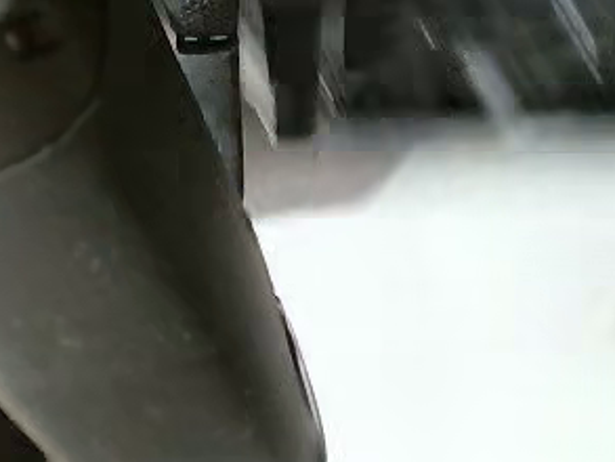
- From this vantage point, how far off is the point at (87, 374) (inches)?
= 2.5
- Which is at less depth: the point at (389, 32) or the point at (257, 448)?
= point at (257, 448)
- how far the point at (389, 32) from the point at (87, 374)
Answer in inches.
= 3.9
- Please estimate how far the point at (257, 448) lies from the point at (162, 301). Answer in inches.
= 1.1
